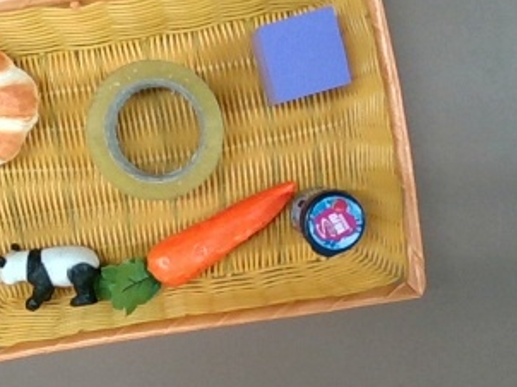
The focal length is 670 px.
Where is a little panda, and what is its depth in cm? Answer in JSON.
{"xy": [69, 266], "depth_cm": 55.7}
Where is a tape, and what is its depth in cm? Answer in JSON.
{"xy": [146, 74], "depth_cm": 52.3}
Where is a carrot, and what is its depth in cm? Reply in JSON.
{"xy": [194, 249], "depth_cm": 55.5}
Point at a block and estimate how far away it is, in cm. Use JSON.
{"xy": [297, 48], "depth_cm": 50.8}
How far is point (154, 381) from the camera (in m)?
0.607
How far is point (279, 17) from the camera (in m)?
0.568
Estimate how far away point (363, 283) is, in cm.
54.8
